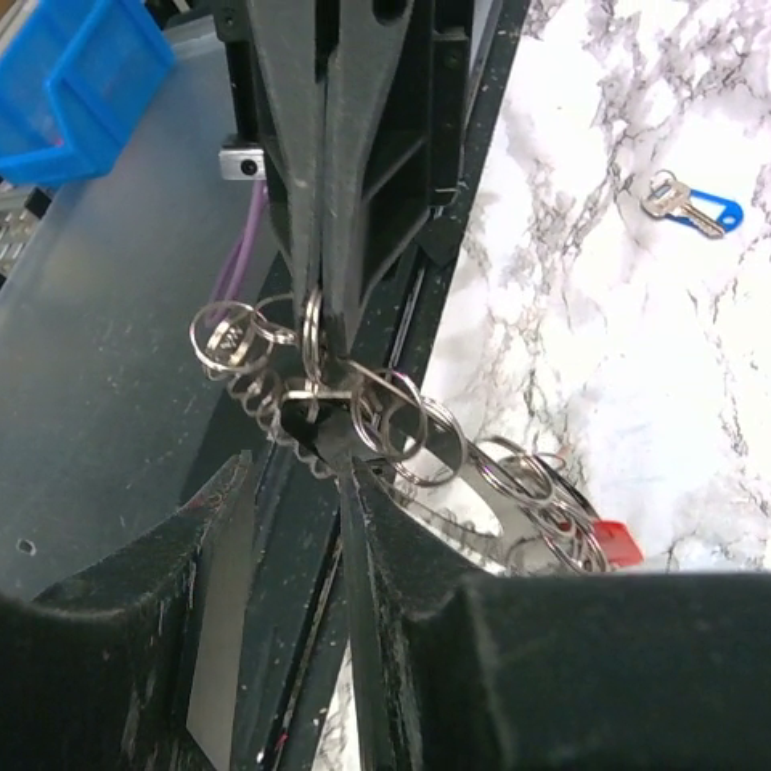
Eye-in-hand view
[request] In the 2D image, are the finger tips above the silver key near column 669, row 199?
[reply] no
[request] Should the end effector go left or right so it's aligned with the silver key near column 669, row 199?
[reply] right
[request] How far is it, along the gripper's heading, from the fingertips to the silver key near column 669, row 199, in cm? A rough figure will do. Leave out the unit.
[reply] 25
